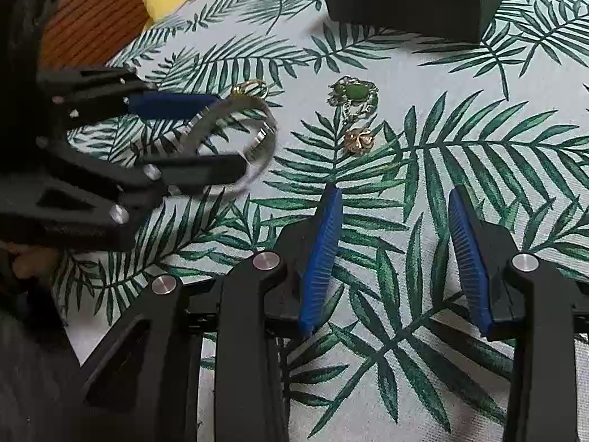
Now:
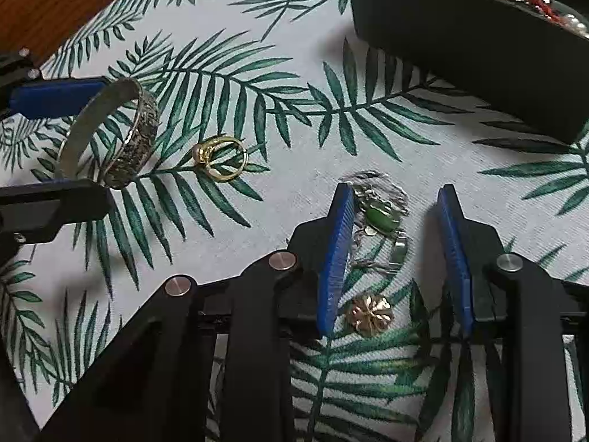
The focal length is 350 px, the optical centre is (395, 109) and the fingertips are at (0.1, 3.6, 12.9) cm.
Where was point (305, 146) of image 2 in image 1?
[306, 76]
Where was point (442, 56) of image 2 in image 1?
[386, 13]
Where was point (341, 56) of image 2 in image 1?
[322, 31]
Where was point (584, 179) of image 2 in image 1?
[491, 58]
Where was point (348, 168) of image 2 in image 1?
[334, 79]
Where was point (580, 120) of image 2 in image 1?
[475, 21]
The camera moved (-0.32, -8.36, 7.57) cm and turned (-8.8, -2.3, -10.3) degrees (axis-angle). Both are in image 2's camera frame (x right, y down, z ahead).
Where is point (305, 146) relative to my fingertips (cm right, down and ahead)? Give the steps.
Match in image 1: (306, 76)
Lens distortion: small
Without the rotation = (306, 76) rotated by (8.8, 2.3, 10.3) degrees = (331, 7)
Disparity in y = 7 - 146 = -139 px
Pixels from centre = 7 - 109 = -102 px
Depth = (focal length * move down - pixels from centre * move ahead) / disparity = (350 * (-8.36) - (-102) * 7.57) / (-139) = (-2926 - (-772.14)) / (-139) = -2153.86 / (-139) = 15.5 cm
Right of the camera = (x - centre x) * depth / focal length = (305 - 395) * 15.5 / 350 = -4.0 cm
Down from the camera = (y - centre y) * depth / focal length = (146 - 109) * 15.5 / 350 = 1.6 cm
From the fingertips = (right, down, depth) - fingertips = (-4.0, 1.6, 15.5) - (0.1, 3.6, 12.9) = (-4.1, -2.0, 2.6) cm
Between the fingers? no
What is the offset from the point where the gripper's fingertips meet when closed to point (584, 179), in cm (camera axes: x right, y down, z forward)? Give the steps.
Match in image 1: (491, 58)
Lens distortion: large, but it has little effect on this depth
Without the rotation = (491, 58) rotated by (8.8, 2.3, 10.3) degrees = (522, 21)
Disparity in y = 21 - 179 = -158 px
Pixels from centre = 21 - 109 = -88 px
Depth = (focal length * move down - pixels from centre * move ahead) / disparity = (350 * (-8.36) - (-88) * 7.57) / (-158) = (-2926 - (-666.16)) / (-158) = -2259.84 / (-158) = 14.3 cm
Right of the camera ≈ 8.8 cm
Down from the camera ≈ 3.2 cm
From the fingertips = (right, down, depth) - fingertips = (8.8, 3.2, 14.3) - (0.1, 3.6, 12.9) = (8.7, -0.4, 1.4) cm
Between the fingers? no
